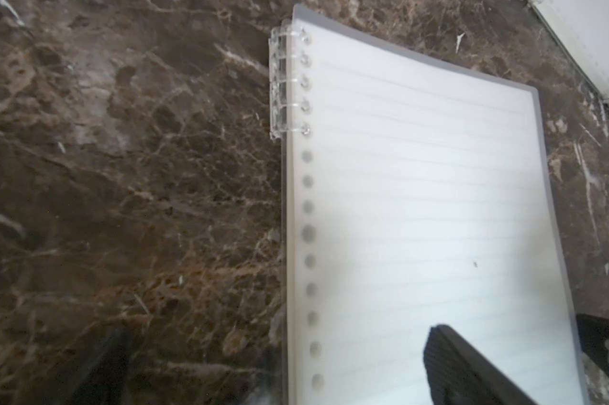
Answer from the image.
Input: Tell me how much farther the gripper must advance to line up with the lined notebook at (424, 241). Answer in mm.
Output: Roughly 57 mm.
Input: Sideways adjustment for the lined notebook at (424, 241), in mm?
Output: Looks like 70 mm right.
